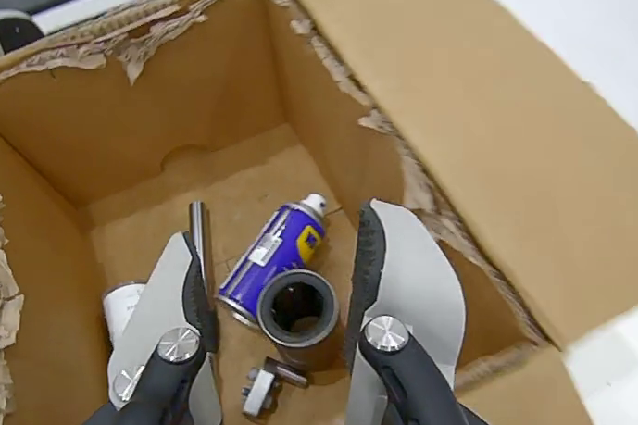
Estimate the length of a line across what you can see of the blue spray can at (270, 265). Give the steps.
Physical size ≈ 11.4 cm
Endpoints: (234, 316), (321, 196)
Size in pixels = √((321 − 234)² + (316 − 196)²) = 148 px
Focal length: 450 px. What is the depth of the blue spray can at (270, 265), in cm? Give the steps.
Depth = focal length × physical size / size in pixels = 450 × 11.4 / 148 = 34.7 cm
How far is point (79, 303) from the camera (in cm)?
31.6
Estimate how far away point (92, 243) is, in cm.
39.2
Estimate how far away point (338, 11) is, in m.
0.272
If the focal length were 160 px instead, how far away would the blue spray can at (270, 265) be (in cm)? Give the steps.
Depth = focal length × physical size / size in pixels = 160 × 11.4 / 148 = 12.3 cm
